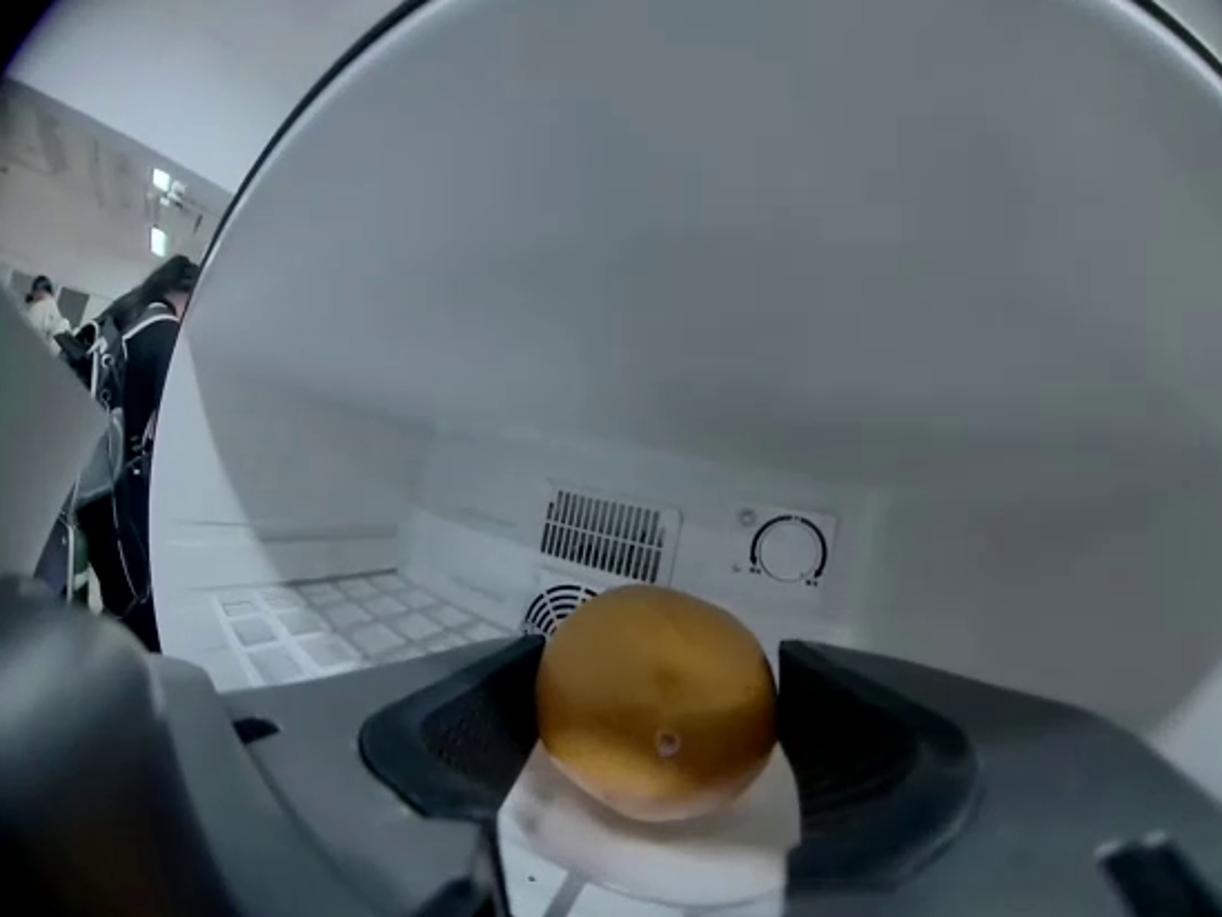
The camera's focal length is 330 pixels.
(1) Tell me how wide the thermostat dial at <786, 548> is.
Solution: 5 centimetres or so.
